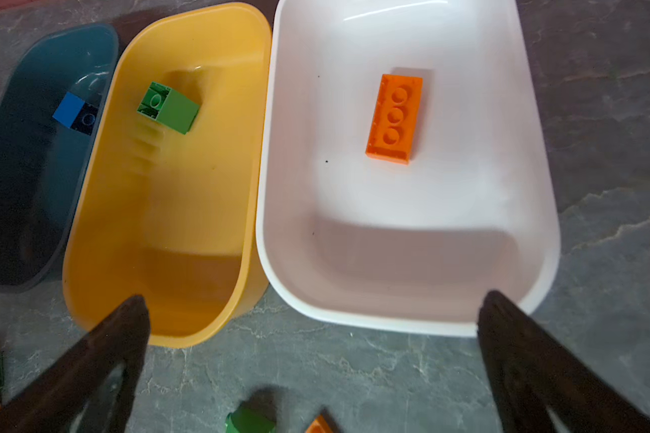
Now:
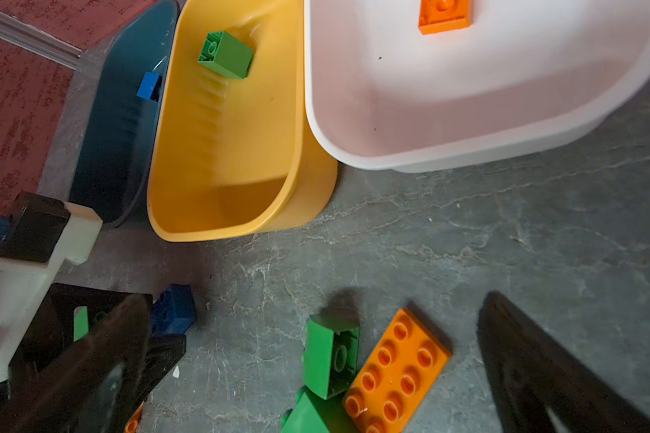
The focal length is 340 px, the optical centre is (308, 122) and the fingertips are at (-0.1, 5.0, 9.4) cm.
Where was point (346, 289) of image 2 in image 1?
[267, 386]
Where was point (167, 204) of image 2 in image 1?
[83, 271]
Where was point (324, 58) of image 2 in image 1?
[278, 170]
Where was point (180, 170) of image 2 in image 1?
[103, 229]
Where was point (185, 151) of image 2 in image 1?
[112, 209]
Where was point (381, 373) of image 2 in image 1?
out of view
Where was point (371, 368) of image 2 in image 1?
out of view
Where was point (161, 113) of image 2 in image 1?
[90, 164]
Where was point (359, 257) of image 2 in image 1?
[283, 357]
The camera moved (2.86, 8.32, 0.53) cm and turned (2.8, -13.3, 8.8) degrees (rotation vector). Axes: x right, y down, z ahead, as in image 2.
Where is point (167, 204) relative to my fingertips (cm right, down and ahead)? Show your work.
Match in image 1: (83, 271)
Lens distortion: small
Corrected for the turn = (83, 271) rotated by (-2.8, 13.3, -8.8) degrees = (202, 299)
Shift in y = 299 - 204 = 95 px
Pixels from centre = 299 - 122 = 177 px
Depth = (focal length * move down - pixels from centre * move ahead) / shift = (340 * 8.32 - 177 * 0.53) / 95 = (2828.8 - 93.81) / 95 = 2734.99 / 95 = 28.8 cm
Right of the camera ~ -12.0 cm
Down from the camera ~ 6.5 cm
From the fingertips = (right, down, depth) - fingertips = (-12.0, 6.5, 28.8) - (-0.1, 5.0, 9.4) = (-11.9, 1.5, 19.4) cm
Between the fingers? no
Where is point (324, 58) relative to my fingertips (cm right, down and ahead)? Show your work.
Match in image 1: (278, 170)
Lens distortion: small
Corrected for the turn = (278, 170) rotated by (-2.8, 13.3, -8.8) degrees = (366, 186)
Shift in y = 186 - 58 = 128 px
Pixels from centre = 186 - 122 = 64 px
Depth = (focal length * move down - pixels from centre * move ahead) / shift = (340 * 8.32 - 64 * 0.53) / 128 = (2828.8 - 33.92) / 128 = 2794.88 / 128 = 21.8 cm
Right of the camera ~ 1.0 cm
Down from the camera ~ -3.9 cm
From the fingertips = (right, down, depth) - fingertips = (1.0, -3.9, 21.8) - (-0.1, 5.0, 9.4) = (1.1, -8.9, 12.4) cm
Between the fingers? no
